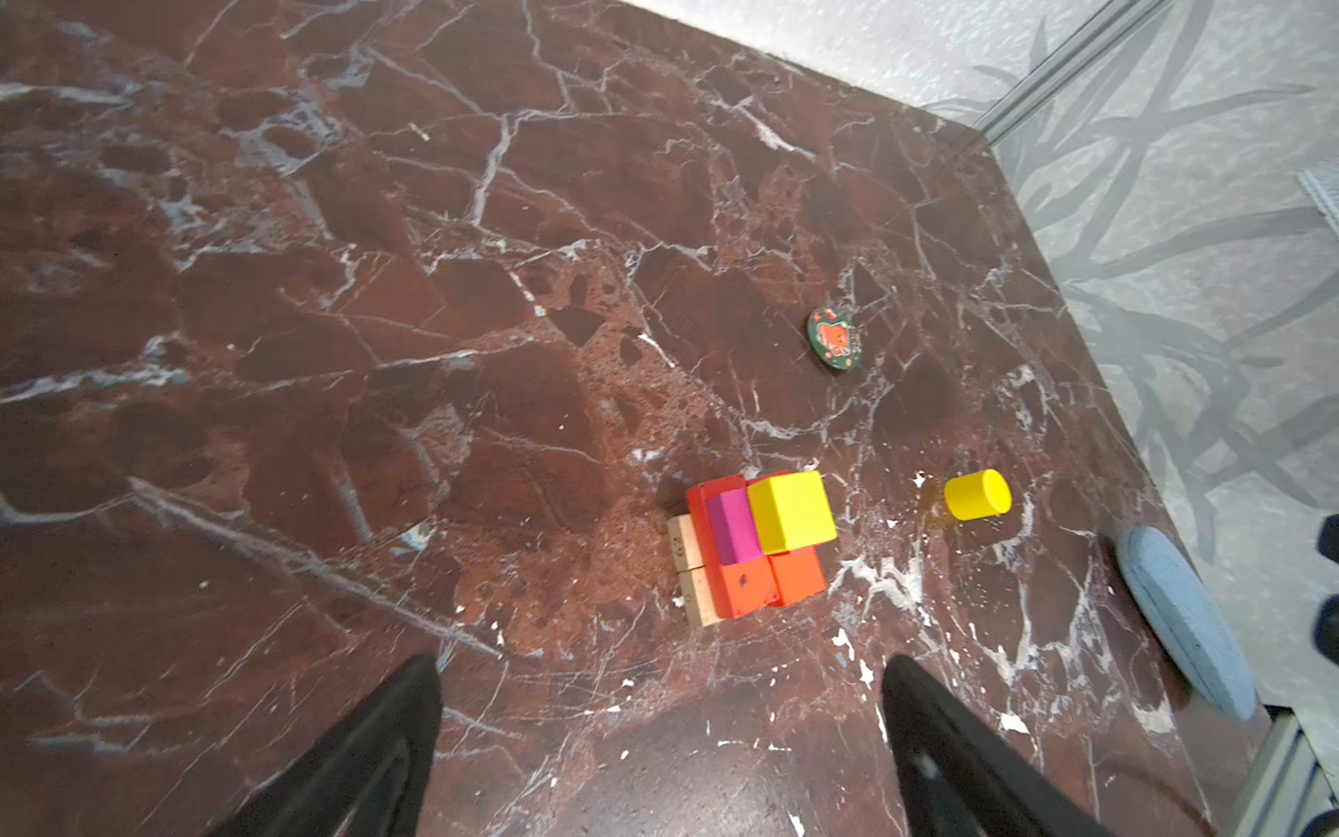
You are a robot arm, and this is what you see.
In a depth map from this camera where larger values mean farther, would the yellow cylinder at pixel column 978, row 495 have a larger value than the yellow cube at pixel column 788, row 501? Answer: Yes.
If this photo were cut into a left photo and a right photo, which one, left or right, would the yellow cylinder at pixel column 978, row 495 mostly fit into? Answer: Right.
